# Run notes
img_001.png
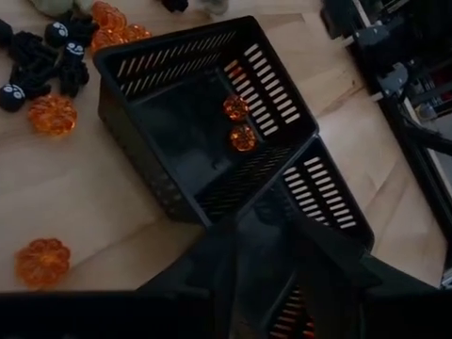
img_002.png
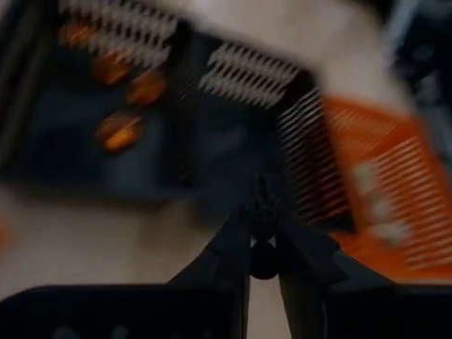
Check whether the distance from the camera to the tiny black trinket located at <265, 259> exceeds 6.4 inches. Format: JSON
{"result": false}

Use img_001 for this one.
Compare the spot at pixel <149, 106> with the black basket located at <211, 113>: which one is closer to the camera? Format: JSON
{"result": "spot at pixel <149, 106>"}

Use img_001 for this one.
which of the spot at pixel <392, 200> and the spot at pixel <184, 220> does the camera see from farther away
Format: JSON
{"result": "spot at pixel <392, 200>"}

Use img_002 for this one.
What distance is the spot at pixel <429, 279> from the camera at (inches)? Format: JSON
{"result_in": 9.0}

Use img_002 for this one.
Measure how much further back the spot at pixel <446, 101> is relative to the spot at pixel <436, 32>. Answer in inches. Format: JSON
{"result_in": 73.3}

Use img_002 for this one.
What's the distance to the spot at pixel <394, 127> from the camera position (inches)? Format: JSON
{"result_in": 11.4}

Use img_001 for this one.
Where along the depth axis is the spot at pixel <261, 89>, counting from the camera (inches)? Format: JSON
{"result_in": 10.7}

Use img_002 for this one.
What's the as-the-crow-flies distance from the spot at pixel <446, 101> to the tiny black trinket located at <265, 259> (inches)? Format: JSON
{"result_in": 121.2}

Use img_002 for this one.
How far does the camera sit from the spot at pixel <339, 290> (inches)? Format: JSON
{"result_in": 2.2}

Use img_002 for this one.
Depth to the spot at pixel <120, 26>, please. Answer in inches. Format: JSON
{"result_in": 9.2}

